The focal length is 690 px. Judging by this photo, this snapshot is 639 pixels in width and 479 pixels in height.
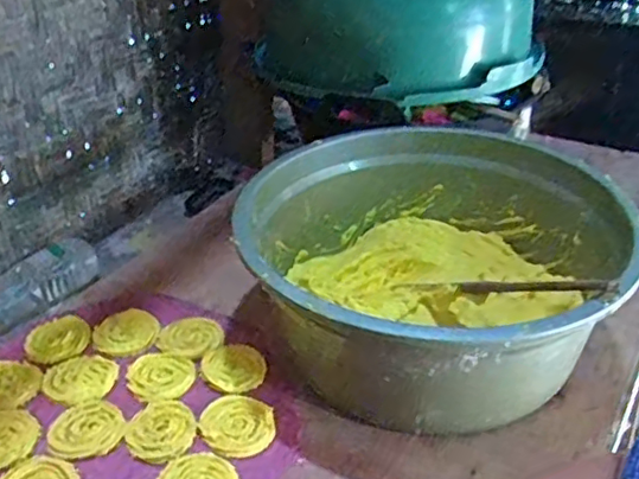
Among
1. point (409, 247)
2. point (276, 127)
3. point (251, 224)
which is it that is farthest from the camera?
point (276, 127)

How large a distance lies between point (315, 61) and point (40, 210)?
21.00 inches

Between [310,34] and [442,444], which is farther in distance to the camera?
[310,34]

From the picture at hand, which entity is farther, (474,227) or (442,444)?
(474,227)

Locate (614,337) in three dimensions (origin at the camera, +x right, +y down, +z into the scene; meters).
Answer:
(0.346, 0.115, 0.825)

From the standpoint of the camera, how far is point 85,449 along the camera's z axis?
687 millimetres

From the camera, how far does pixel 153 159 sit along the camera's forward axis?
1256mm

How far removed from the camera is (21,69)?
0.976m

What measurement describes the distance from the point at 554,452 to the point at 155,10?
915 mm

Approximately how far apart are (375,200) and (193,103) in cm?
50.8

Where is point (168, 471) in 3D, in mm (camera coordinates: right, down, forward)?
(-146, 224, 665)

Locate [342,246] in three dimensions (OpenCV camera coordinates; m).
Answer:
(0.031, 0.009, 0.957)

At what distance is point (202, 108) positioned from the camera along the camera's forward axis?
132.2 cm

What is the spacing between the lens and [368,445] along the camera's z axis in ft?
2.327

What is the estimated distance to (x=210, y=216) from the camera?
3.519ft

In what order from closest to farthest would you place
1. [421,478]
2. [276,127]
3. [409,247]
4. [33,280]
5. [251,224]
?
[421,478]
[251,224]
[409,247]
[33,280]
[276,127]

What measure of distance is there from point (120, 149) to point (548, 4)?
1445 millimetres

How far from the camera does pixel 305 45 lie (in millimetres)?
1229

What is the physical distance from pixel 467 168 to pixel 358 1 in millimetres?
322

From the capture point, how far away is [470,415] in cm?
68.5

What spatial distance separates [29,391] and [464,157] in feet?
1.977

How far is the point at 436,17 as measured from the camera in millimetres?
948
